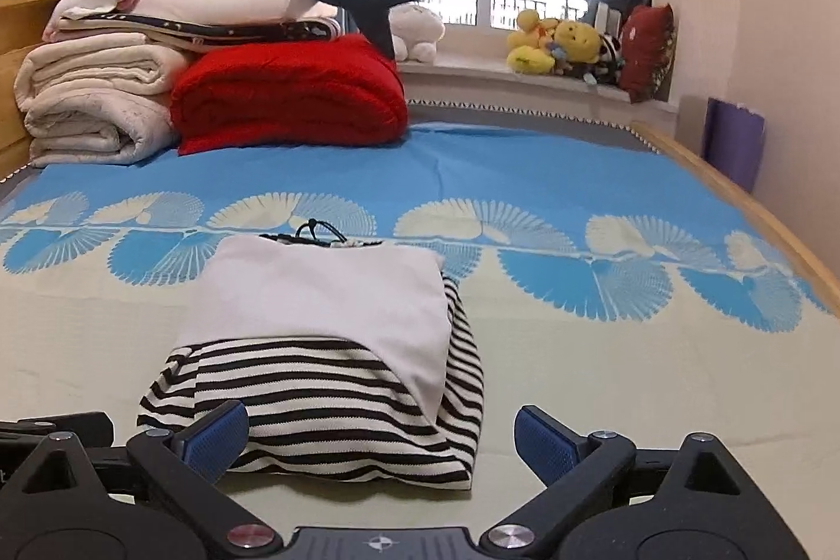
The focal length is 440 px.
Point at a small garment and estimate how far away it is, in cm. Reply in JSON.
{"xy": [348, 354], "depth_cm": 32.5}
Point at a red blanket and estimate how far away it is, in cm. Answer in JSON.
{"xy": [315, 92], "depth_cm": 90.1}
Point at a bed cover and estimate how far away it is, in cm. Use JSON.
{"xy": [627, 303], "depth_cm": 50.5}
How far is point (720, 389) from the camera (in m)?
0.377
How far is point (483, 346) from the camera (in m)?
0.446
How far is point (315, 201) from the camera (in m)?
0.743
